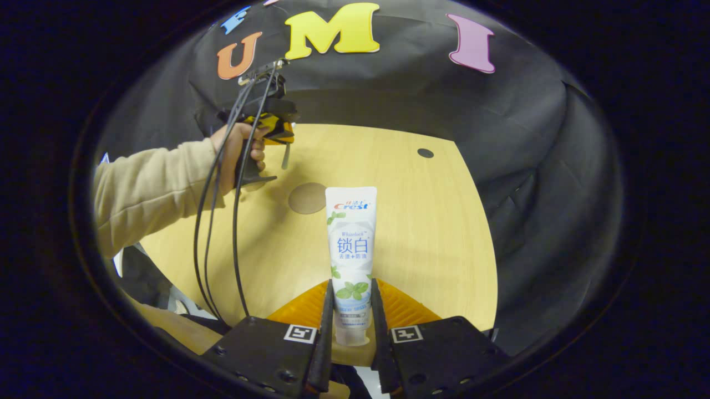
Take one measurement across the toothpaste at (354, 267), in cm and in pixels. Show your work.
Physical size ≈ 3.0 cm
Endpoints: (330, 267), (372, 267)
Size in pixels = 372 - 330 = 42 px
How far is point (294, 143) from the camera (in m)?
0.541
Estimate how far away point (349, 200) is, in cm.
11.6
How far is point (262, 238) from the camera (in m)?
0.326
